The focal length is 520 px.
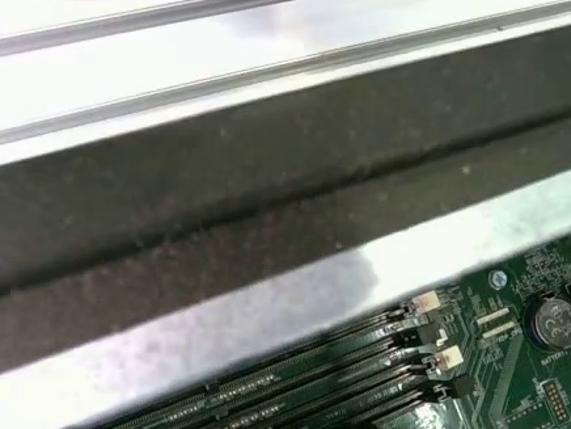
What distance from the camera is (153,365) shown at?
36 mm

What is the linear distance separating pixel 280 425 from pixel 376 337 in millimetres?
46

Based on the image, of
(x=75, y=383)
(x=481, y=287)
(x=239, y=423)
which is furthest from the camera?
(x=481, y=287)

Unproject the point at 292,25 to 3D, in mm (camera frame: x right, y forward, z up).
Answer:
(4, 250, 89)

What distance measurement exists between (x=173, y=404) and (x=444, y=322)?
103 millimetres

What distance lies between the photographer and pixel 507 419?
187 millimetres

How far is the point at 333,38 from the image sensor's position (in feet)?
0.825

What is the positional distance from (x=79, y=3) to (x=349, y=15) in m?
0.123

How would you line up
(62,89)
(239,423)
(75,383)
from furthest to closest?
(62,89), (239,423), (75,383)

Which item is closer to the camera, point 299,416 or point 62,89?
point 299,416

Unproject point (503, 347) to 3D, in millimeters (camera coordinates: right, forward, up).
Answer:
(86, 195, -52)

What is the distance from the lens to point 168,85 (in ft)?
0.761

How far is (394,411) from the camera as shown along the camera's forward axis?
180 mm

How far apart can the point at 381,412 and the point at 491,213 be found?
0.155 metres

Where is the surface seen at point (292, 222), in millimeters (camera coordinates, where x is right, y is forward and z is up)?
(1, 40, -1)

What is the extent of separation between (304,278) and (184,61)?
0.215 m

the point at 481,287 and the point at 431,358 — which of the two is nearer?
the point at 431,358

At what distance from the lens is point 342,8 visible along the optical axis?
25.7 centimetres

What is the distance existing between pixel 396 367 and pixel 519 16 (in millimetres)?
205

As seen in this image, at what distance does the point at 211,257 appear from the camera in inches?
1.51

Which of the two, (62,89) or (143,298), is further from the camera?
(62,89)

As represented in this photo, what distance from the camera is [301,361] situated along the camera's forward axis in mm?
181

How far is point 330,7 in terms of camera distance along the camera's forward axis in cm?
25.6
